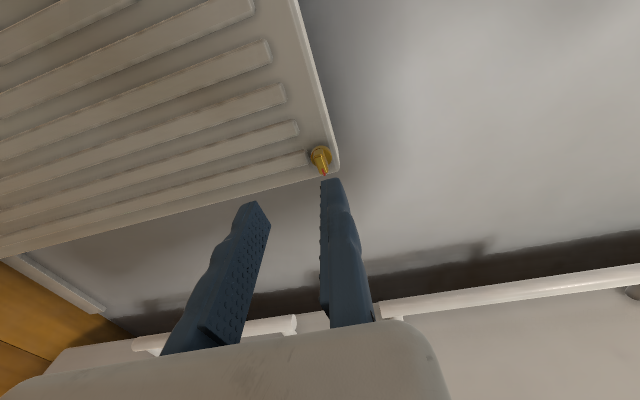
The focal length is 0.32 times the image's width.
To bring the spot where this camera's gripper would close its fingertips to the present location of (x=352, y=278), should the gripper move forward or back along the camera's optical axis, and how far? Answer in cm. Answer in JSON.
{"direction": "back", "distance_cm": 6.5}

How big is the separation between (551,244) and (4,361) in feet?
3.660

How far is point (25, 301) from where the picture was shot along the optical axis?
50.2 cm

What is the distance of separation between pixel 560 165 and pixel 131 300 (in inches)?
36.91

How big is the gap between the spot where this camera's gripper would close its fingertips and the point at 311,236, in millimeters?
314

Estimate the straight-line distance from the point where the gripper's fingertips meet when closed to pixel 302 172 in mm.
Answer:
128

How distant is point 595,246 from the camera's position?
0.445 metres

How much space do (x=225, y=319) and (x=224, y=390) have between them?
4.2 centimetres

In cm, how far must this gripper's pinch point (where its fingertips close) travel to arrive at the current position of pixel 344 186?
24.2

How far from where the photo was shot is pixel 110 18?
0.596ft

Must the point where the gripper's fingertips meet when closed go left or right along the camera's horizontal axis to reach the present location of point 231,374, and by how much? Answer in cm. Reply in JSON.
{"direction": "left", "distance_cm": 2.3}

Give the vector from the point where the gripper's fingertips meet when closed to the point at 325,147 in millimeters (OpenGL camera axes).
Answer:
(2, 51, -93)

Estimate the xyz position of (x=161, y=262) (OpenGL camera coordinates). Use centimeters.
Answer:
(-34.5, -13.6, -49.4)

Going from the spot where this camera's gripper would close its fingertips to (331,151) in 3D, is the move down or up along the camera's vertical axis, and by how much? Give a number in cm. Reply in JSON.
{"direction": "up", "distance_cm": 5.0}

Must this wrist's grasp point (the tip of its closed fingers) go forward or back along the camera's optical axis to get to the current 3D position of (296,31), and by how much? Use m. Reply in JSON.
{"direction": "forward", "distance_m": 0.048}

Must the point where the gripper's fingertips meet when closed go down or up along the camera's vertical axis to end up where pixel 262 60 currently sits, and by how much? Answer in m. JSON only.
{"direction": "up", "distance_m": 0.116}

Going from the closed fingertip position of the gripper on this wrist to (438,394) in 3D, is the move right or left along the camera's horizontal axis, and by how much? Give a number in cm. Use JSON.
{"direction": "right", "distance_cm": 1.7}

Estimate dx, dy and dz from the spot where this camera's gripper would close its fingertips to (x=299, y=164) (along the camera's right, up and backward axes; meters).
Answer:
(-0.026, 0.037, -0.113)

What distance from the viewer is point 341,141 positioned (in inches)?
13.02

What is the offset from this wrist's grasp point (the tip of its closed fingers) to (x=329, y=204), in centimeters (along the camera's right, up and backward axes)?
(0.1, -0.5, 2.7)
